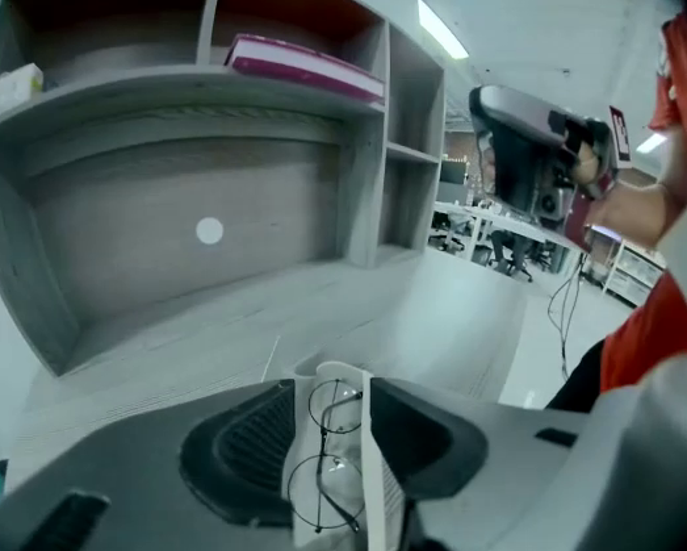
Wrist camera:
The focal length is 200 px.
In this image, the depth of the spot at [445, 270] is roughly 51 cm.
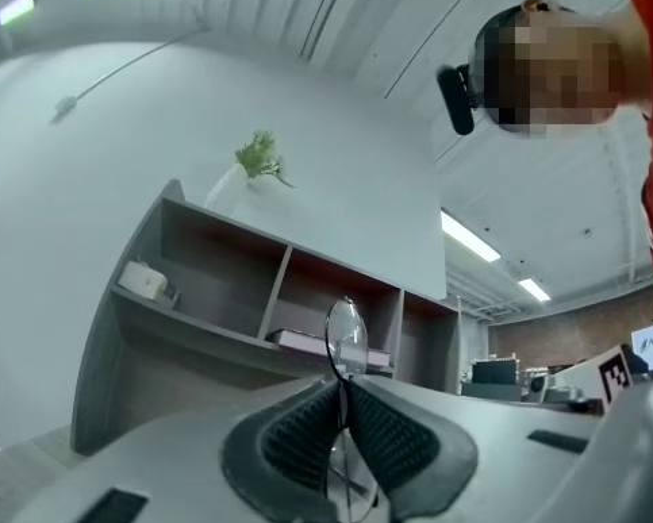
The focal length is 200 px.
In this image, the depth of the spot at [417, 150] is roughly 115 cm.
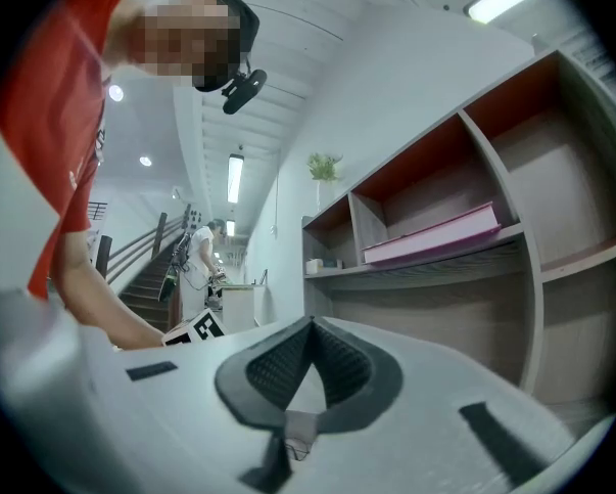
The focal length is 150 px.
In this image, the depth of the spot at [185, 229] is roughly 446 cm.
